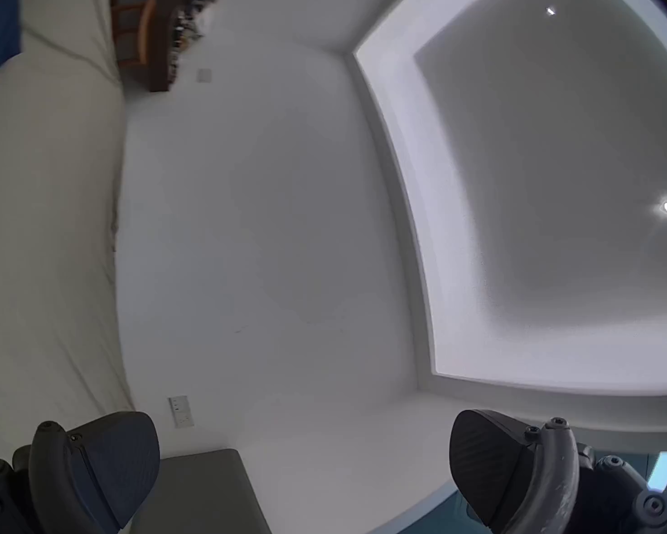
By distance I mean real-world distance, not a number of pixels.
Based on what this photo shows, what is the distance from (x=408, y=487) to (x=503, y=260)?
1.43m

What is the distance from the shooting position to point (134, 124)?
44.25 inches

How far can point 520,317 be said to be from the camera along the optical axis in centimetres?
137.2

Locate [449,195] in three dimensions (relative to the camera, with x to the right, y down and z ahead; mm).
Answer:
(889, -554, 1814)

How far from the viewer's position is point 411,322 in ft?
6.15

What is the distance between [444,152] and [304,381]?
1.93 meters

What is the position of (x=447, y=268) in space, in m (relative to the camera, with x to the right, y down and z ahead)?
(0.869, 0.001, 1.859)

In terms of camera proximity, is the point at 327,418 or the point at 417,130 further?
the point at 417,130

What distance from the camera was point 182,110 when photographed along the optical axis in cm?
130.0

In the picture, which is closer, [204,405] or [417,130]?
[204,405]

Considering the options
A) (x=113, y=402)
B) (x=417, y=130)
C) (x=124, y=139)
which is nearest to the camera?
(x=113, y=402)

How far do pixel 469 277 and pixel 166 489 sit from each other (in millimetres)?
2152

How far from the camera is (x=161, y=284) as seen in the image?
110.4 cm

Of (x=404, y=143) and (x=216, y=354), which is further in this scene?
(x=404, y=143)

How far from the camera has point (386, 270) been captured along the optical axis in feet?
6.04

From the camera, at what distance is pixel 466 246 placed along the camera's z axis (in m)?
1.72

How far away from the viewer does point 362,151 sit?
1.98 m

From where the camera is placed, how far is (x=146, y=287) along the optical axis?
1062 mm

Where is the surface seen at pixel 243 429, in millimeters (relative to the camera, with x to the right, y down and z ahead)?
(-478, 885, 1151)

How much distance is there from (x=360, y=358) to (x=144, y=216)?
1.55 meters

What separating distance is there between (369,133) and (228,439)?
2.49 meters

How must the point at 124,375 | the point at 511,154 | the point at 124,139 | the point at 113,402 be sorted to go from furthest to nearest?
1. the point at 511,154
2. the point at 124,139
3. the point at 124,375
4. the point at 113,402

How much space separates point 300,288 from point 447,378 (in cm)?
118.5
